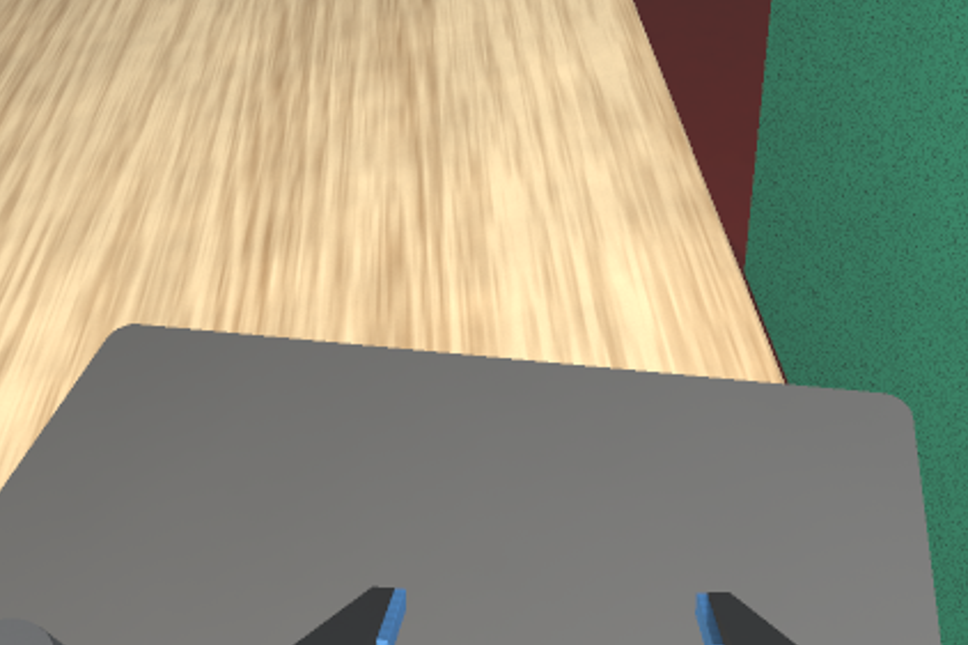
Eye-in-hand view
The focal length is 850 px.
Query: Determine, in the wrist camera frame, whether the TCP must shift up or down to point straight at point [143, 272].
Result: up
Query: How far across, left or right, is point [439, 347] from the jaws (cm)?
Result: 5.1 cm to the left
Query: Identify whether point [92, 524] is left or right of the gripper in the image.
Result: left
Query: does the gripper need to shift right to line up with point [143, 272]
Result: no
Query: Depth to point [143, 272], please. Report lengths in cm.
Result: 42.8 cm
